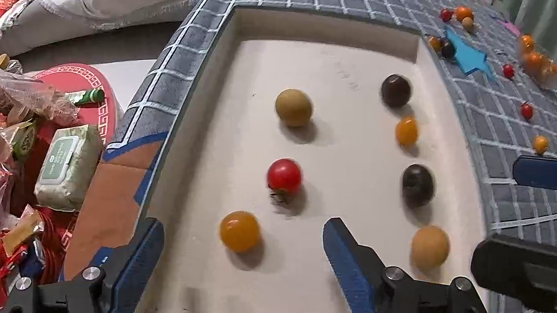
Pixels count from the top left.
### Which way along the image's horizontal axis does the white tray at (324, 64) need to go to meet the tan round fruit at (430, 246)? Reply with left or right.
right

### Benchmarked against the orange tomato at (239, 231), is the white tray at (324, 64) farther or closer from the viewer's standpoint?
farther

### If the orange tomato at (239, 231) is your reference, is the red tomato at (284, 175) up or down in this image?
up

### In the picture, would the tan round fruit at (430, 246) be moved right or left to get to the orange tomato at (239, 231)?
left

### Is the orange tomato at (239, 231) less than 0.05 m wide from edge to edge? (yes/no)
yes

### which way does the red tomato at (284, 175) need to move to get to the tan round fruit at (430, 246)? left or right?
right

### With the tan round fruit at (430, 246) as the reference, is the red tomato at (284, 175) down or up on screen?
up

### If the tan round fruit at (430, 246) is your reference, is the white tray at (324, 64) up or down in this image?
up

